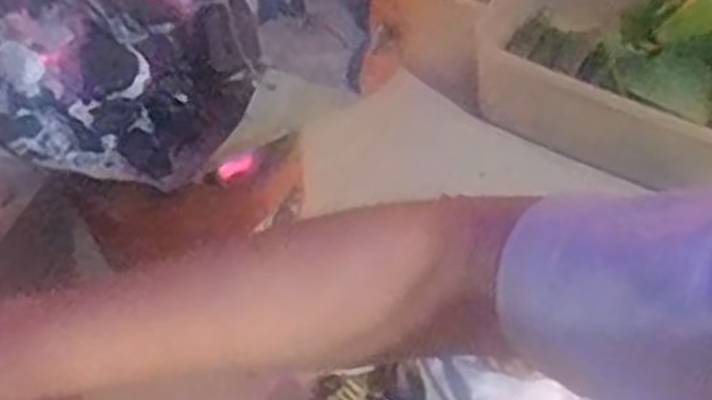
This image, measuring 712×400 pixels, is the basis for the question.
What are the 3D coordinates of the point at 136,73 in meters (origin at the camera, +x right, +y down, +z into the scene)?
(-0.138, -0.080, 0.570)

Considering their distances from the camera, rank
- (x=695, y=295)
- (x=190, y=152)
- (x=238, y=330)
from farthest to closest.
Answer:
(x=190, y=152), (x=238, y=330), (x=695, y=295)

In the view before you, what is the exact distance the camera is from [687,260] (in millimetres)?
289

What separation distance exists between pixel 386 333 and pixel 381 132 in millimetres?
528

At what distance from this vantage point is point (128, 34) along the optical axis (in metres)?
0.56

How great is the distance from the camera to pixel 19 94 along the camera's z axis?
57.8cm

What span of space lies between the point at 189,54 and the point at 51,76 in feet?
0.29

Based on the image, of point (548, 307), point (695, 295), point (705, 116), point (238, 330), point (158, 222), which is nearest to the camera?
point (695, 295)

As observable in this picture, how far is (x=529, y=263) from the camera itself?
33.1 cm

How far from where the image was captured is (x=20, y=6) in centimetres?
61.4

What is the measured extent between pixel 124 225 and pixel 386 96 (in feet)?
0.98

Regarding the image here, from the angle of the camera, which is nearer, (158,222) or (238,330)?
(238,330)

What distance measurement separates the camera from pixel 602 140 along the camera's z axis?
2.465 ft

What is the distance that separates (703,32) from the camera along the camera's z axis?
32.17 inches

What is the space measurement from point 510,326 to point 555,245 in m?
0.04

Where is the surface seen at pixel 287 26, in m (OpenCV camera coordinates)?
(-0.047, -0.120, 0.613)

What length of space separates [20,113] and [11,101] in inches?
0.45

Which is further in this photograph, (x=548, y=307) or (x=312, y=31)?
(x=312, y=31)

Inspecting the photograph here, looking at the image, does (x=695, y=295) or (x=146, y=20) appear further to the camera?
(x=146, y=20)

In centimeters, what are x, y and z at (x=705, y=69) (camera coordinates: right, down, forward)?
(31.4, -11.7, 77.9)

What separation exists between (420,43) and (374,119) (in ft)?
0.31

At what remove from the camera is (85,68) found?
57.3 cm

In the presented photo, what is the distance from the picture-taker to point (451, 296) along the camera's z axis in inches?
13.67
